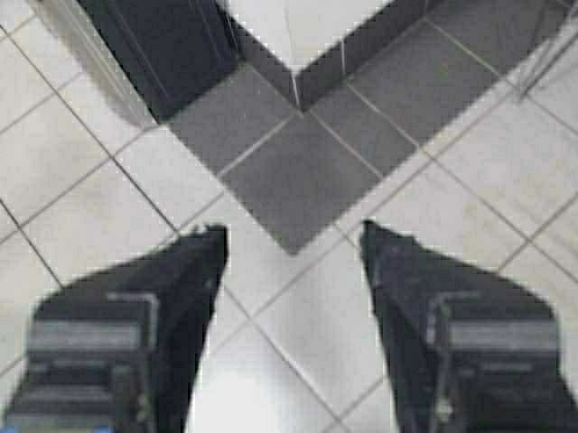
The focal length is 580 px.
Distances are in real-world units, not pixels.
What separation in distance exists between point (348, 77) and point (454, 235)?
18.38 inches

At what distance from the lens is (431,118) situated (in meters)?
1.382

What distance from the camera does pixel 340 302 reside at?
1.259m

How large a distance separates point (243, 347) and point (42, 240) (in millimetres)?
554

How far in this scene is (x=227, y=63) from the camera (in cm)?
145.0

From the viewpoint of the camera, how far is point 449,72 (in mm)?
1423

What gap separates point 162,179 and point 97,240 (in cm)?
20.4

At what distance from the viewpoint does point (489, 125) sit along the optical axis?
136.7 centimetres

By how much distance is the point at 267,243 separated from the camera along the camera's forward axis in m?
1.321

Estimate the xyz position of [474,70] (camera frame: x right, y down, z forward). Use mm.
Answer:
(383, -320, 1422)

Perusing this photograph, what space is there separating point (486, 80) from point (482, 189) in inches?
11.18

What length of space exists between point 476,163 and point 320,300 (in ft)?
1.551

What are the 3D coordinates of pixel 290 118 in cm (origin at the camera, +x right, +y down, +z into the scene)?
(-6.3, -20.1, 140.9)

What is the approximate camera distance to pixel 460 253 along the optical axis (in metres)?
1.277

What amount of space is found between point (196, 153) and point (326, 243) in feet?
1.250

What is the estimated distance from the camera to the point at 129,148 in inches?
57.20

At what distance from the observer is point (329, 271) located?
1.286 meters

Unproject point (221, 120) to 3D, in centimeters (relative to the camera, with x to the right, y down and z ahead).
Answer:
(-23.0, -19.9, 142.2)
